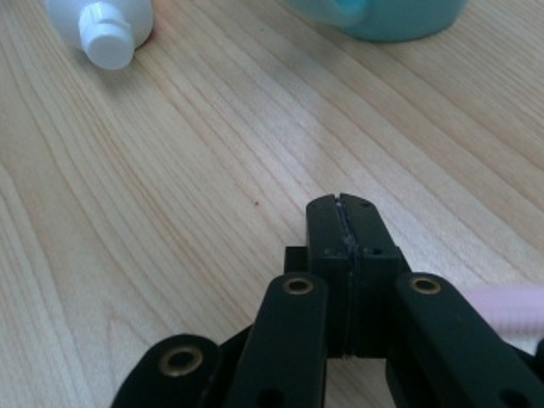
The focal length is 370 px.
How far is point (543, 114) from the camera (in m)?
0.12
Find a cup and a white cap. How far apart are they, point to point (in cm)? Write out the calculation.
Cup: at (376, 21), depth ≈ 13.3 cm
White cap: at (106, 36), depth ≈ 12.8 cm
Difference across the image ≈ 9.6 cm
Depth difference = 13.3 − 12.8 = 0.5 cm
Straight-line distance = √(difference across the image² + depth difference²) = √(9.6² + 0.5²) = 9.6 cm
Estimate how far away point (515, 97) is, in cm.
12.6
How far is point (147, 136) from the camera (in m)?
0.14
